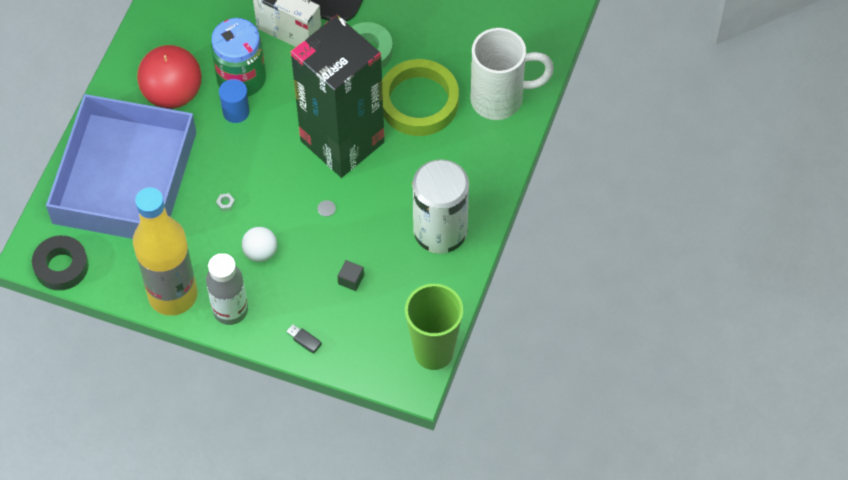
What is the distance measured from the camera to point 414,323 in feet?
7.674

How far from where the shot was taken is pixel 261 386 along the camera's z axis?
10.711 ft

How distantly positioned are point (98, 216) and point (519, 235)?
1.118 m

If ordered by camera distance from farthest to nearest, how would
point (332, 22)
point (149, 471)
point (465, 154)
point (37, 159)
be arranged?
1. point (37, 159)
2. point (149, 471)
3. point (465, 154)
4. point (332, 22)

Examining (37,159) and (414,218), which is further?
(37,159)

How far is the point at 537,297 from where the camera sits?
334.0 cm

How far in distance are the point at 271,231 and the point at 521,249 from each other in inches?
39.97

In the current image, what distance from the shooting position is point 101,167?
2.503m

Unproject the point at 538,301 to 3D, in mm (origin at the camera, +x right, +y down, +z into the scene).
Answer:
(190, 102, 3336)

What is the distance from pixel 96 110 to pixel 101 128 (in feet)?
0.077

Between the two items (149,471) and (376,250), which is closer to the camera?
(376,250)

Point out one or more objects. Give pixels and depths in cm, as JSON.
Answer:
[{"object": "cube", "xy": [350, 275], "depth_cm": 240.6}, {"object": "box", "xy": [288, 19], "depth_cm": 254.1}]

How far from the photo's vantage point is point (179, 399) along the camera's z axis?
3254 millimetres

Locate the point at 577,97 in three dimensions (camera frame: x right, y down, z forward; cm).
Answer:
(26.9, -25.0, 352.5)

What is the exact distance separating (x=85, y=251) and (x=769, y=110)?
4.927ft

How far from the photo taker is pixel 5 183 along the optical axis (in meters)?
3.446

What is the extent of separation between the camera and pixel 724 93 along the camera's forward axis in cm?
352.8

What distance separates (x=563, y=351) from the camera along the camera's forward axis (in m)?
3.293
